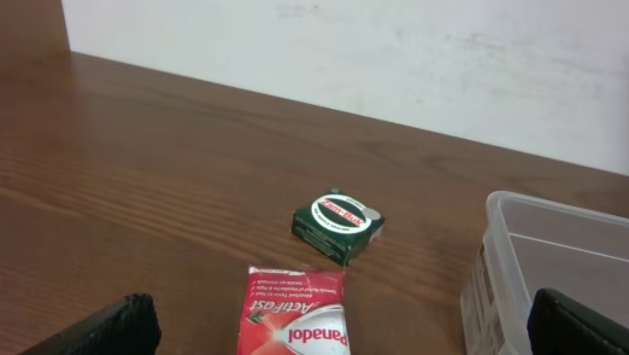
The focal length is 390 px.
farther from viewpoint the surface at <204, 172> vs the surface at <592, 339>	the surface at <204, 172>
farther from viewpoint the surface at <218, 158> vs the surface at <53, 260>	the surface at <218, 158>
farther from viewpoint the surface at <284, 155> vs the surface at <54, 25>	the surface at <54, 25>
the surface at <321, 220> depth estimate	344 mm
